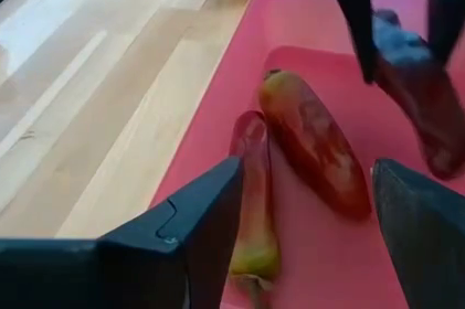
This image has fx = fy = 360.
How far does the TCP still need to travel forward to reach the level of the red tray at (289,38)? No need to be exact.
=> 252 mm
